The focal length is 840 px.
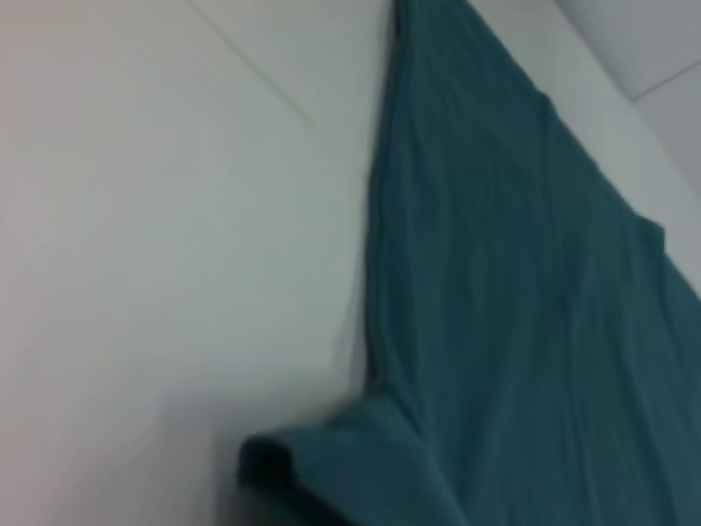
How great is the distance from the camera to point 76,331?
221 mm

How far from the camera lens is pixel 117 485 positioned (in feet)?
0.69

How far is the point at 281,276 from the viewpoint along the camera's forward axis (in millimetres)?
305

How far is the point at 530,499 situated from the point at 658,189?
2.085 feet

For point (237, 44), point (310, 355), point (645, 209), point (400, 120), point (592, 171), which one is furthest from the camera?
point (645, 209)

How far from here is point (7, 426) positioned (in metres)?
0.19

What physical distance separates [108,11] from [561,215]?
38.8cm

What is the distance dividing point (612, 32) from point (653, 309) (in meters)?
0.41

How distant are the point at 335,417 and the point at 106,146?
0.389 ft

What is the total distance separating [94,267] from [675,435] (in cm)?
46.8

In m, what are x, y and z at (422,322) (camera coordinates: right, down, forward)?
(0.031, 0.026, 0.366)

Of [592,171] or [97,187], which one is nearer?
[97,187]

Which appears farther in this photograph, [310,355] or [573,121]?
[573,121]

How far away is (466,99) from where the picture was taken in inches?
21.28

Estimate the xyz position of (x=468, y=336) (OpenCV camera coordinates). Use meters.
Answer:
(0.056, 0.035, 0.399)

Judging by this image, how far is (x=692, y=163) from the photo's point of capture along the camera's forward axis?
107.9 centimetres

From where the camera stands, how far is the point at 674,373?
2.112ft

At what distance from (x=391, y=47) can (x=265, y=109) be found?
16.8cm

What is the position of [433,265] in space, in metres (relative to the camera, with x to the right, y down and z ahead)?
(0.040, 0.001, 0.404)

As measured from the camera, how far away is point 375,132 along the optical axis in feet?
1.39

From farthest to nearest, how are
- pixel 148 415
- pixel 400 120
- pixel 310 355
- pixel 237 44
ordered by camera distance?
1. pixel 400 120
2. pixel 237 44
3. pixel 310 355
4. pixel 148 415

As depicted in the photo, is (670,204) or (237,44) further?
(670,204)

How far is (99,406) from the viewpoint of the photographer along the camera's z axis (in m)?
0.22
